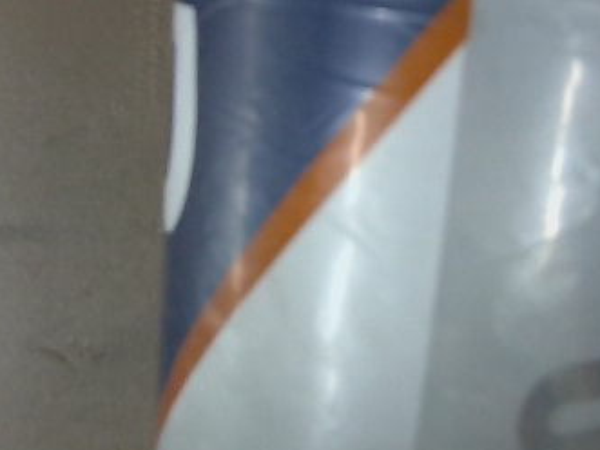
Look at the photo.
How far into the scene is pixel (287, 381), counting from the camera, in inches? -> 4 in.
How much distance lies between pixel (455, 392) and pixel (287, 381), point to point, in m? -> 0.02 m.
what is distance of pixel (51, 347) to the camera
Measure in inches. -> 7 in.
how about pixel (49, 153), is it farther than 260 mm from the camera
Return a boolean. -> False
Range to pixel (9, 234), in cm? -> 17 cm.
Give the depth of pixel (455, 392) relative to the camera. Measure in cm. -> 10 cm.
